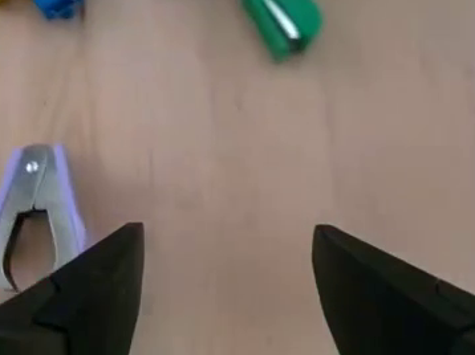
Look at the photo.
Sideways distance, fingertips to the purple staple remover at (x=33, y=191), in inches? For the purple staple remover at (x=33, y=191): 2.8 in left.
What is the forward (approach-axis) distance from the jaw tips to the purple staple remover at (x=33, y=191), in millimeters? Something like 52 mm.
